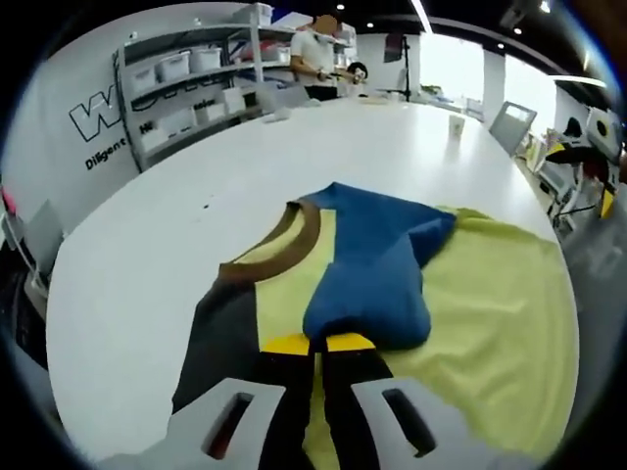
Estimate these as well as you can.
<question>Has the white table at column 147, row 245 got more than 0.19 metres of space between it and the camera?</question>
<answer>yes</answer>
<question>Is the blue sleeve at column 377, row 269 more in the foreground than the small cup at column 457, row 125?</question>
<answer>yes</answer>
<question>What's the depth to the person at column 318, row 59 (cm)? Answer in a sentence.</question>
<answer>From the lens, the person at column 318, row 59 is about 117.9 centimetres away.</answer>
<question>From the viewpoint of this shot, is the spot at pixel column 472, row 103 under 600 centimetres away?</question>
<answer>yes</answer>
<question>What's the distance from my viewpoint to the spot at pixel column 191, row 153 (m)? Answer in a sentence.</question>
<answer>The camera sees the spot at pixel column 191, row 153 at a depth of 0.607 metres.</answer>
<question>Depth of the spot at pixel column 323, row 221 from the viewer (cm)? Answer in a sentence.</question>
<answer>The camera is separated from the spot at pixel column 323, row 221 by 24.0 centimetres.</answer>
